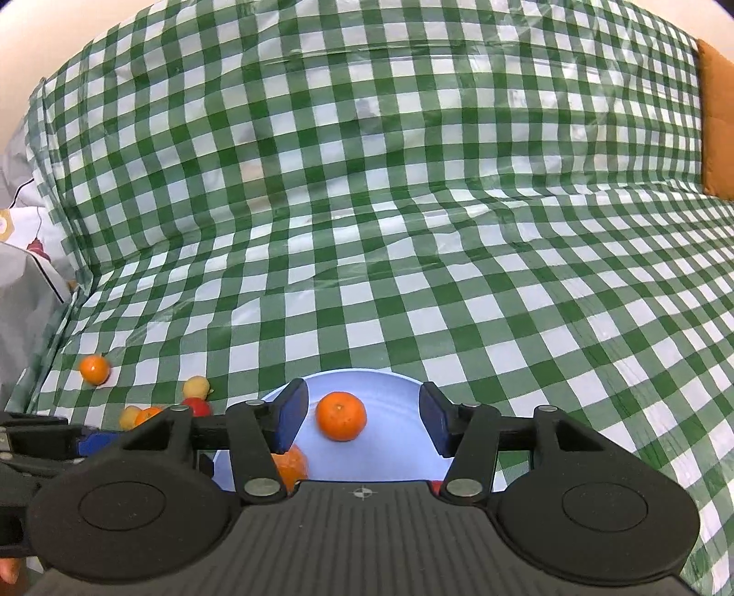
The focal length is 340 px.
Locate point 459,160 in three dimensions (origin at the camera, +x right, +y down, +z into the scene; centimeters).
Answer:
(14.8, -22.6, 48.3)

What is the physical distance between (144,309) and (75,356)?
123 mm

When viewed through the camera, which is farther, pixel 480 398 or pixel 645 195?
pixel 645 195

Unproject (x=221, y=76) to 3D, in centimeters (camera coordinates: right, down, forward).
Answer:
(-19.8, -32.0, 36.8)

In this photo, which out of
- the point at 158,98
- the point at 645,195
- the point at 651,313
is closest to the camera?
the point at 651,313

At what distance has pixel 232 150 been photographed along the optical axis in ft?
1.42

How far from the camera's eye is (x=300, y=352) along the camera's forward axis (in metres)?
0.32

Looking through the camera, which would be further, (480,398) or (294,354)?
(294,354)

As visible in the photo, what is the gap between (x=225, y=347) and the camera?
33.0 cm

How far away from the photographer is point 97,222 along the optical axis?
42.9 cm

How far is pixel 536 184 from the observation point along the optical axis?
0.49m

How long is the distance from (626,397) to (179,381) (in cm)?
42.8

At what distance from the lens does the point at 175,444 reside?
6.7 cm

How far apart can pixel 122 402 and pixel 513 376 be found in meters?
0.38

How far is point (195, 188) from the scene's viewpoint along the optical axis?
1.478ft

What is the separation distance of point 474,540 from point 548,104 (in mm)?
604

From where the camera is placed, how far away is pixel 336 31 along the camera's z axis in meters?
0.36

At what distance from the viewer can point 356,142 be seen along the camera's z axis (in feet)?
1.48

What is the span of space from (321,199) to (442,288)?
24.7 centimetres

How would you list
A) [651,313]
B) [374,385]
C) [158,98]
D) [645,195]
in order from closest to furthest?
1. [374,385]
2. [651,313]
3. [158,98]
4. [645,195]

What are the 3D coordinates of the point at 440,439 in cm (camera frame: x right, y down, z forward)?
(2.2, 3.9, 9.3)

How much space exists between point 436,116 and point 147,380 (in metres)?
0.51

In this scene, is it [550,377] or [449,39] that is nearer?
[550,377]
